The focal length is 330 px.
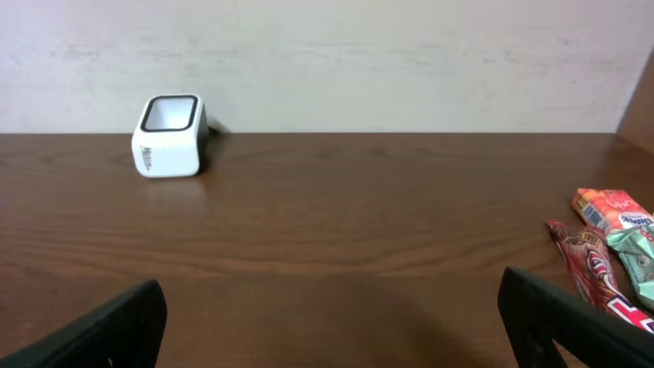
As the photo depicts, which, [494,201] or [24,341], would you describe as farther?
[494,201]

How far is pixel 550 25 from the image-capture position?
0.521 m

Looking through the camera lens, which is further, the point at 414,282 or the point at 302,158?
the point at 302,158

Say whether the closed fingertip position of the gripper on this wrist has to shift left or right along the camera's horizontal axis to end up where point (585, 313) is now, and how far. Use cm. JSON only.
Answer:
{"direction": "right", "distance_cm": 5.4}

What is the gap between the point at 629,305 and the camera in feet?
0.830

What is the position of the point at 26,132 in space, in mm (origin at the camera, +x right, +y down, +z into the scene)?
(-564, -95, 621)

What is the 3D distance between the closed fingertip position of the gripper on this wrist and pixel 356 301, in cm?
21.8

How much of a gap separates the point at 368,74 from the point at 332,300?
399mm

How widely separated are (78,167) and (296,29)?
0.403m

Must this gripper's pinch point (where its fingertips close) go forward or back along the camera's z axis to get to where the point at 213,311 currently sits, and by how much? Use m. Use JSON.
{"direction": "forward", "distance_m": 0.193}

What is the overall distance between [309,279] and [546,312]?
25.9 centimetres

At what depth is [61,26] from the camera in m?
0.525

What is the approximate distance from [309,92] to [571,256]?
0.438m

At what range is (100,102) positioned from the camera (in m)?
0.591

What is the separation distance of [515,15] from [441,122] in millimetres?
196

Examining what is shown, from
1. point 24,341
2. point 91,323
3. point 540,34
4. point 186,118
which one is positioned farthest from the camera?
point 540,34

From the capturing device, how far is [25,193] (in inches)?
17.45

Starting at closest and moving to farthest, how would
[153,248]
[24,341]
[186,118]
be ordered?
[24,341]
[153,248]
[186,118]

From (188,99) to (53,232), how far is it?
0.818ft

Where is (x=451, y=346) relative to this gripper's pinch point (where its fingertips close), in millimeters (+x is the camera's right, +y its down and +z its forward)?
(101, 95, 167)

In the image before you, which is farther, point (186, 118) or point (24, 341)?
point (186, 118)

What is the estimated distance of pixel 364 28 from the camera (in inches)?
20.70

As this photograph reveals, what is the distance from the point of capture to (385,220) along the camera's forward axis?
0.398m

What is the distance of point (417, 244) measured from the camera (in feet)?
1.186

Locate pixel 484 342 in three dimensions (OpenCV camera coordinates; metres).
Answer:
(0.129, 0.129, 0.264)

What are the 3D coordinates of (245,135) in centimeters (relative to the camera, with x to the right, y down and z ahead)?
(-14.4, -8.7, 61.1)

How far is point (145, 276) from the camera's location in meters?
0.320
